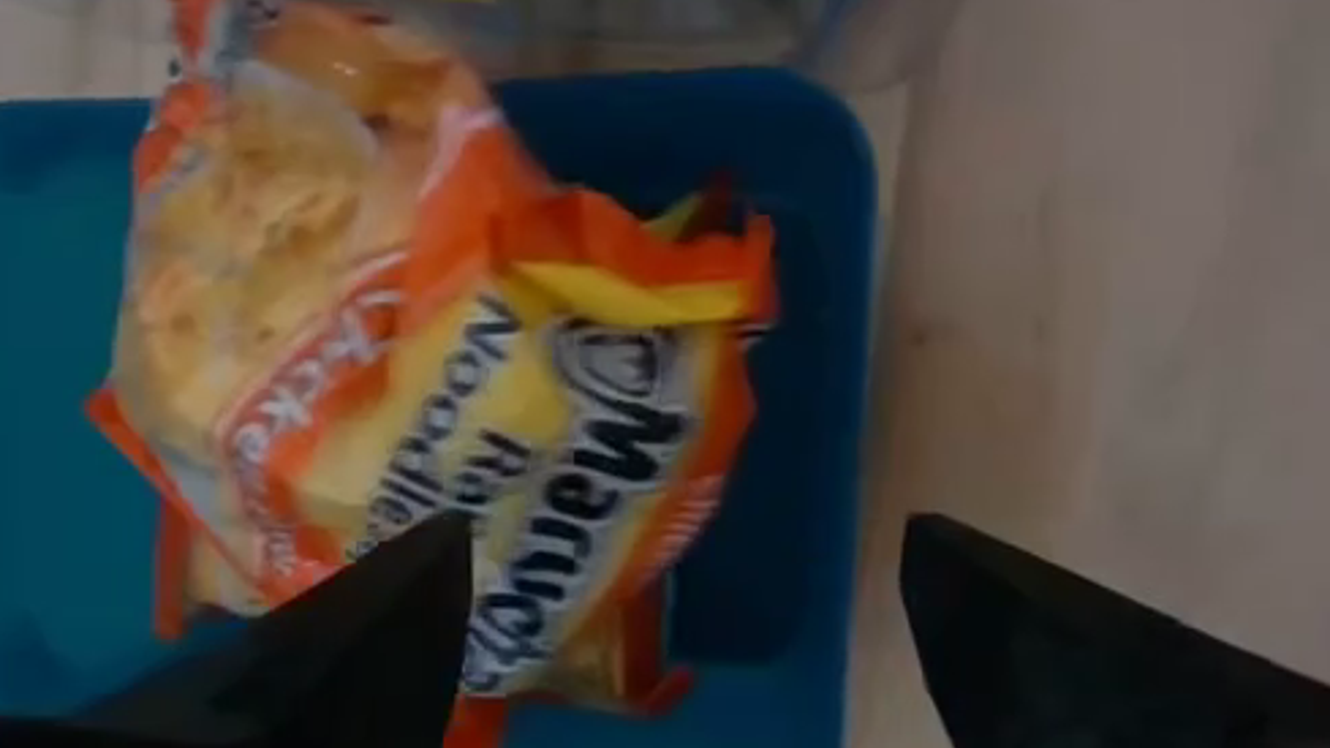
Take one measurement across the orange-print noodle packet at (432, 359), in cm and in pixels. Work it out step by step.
Real span ≈ 9.7 cm
Edge pixels: (128, 286), (744, 434)
Apparent span = √((744 − 128)² + (434 − 286)²) = 634 px
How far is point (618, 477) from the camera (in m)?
0.122
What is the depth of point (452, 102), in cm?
11.9
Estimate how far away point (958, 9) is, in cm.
18.1
